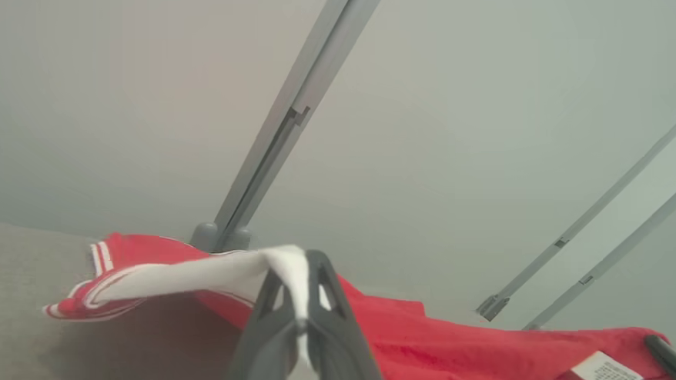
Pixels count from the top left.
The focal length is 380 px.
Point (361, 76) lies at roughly 23 inches from the camera.
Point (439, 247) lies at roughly 37 inches from the camera.
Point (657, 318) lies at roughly 39 inches from the camera.
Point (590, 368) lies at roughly 10 inches from the camera.
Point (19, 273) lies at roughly 10 inches from the camera.
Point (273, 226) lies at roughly 27 inches from the camera.
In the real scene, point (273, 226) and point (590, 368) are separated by 21 inches, point to point.
